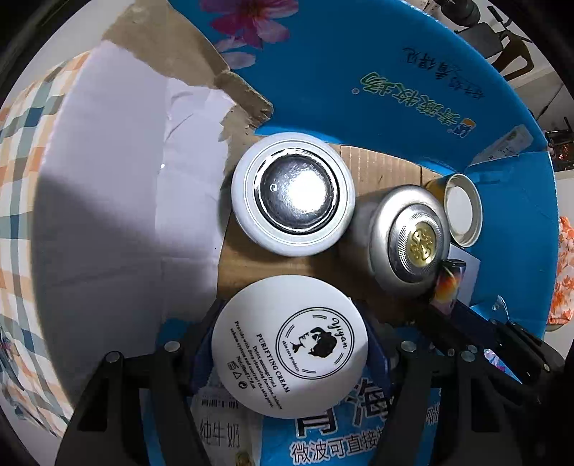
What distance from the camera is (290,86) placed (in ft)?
0.35

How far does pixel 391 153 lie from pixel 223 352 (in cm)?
18.7

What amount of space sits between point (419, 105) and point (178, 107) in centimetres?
15.0

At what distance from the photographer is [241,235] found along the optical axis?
14.2 cm

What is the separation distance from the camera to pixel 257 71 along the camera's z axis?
0.315 ft

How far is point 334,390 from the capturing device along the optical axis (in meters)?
0.08

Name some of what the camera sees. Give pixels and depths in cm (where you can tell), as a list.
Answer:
- checked cloth (21, 161)
- round white cream jar (290, 344): 8.2 cm
- blue cardboard box (358, 72): 9.4 cm

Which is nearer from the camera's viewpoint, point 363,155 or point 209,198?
point 209,198

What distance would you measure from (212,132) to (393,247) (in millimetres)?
121

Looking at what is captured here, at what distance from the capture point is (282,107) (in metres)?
0.12

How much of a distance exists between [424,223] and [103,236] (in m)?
0.16

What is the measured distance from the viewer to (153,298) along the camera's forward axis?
100 millimetres

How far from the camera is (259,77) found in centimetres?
10.0

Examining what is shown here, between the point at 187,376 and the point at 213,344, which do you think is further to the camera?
the point at 213,344

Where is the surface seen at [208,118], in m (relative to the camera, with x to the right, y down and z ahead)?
(-0.046, -0.072, 0.106)

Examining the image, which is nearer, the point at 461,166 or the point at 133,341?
the point at 133,341

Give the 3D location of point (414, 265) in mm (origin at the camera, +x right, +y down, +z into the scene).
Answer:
(71, 12, 110)

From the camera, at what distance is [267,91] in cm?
11.1
